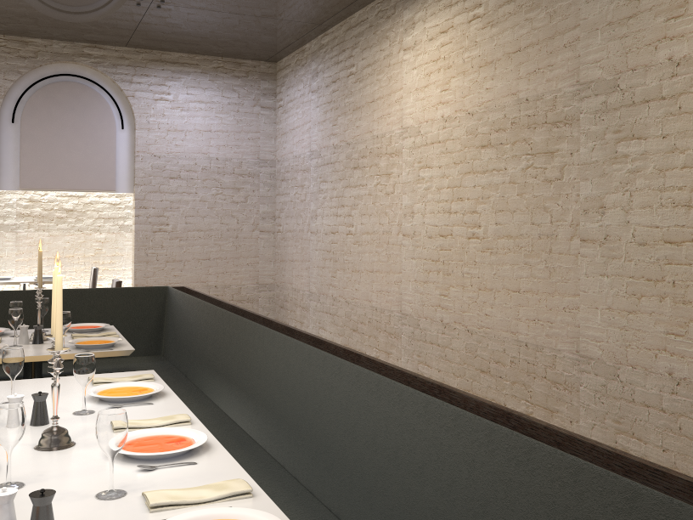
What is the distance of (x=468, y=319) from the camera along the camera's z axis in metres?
6.15

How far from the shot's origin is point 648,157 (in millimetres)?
4305

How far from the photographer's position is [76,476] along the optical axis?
7.55 feet

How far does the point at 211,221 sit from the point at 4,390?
7.14m

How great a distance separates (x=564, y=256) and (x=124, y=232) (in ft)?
26.6

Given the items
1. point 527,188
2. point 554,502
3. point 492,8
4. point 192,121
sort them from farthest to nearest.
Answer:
point 192,121
point 492,8
point 527,188
point 554,502

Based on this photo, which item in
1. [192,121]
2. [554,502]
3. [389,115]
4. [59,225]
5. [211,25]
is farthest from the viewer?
[59,225]

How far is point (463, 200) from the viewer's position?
619 cm

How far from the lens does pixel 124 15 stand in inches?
332

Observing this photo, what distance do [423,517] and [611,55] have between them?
3.38 metres

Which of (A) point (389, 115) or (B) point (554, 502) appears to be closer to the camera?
(B) point (554, 502)

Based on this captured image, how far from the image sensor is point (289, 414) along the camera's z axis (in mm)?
3371

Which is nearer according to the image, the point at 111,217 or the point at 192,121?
the point at 192,121

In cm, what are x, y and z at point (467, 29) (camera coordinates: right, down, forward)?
(100, -190, 607)

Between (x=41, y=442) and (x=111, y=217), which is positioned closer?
(x=41, y=442)

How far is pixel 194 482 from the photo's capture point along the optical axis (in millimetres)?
2242

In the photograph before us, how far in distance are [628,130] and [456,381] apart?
273 centimetres

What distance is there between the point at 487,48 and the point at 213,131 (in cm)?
553

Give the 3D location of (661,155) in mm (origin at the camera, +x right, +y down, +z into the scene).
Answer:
(1803, -599, 4217)

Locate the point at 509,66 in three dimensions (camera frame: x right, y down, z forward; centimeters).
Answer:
(123, -145, 554)

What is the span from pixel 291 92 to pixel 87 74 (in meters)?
2.68

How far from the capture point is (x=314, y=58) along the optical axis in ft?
30.7

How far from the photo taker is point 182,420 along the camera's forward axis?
9.38 ft
